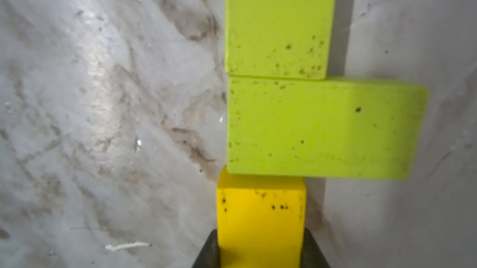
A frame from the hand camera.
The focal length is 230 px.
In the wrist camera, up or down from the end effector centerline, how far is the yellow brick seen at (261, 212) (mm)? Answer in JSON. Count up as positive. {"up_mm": 25}
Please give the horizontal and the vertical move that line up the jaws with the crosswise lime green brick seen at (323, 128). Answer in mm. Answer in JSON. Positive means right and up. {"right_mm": 18, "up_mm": 52}
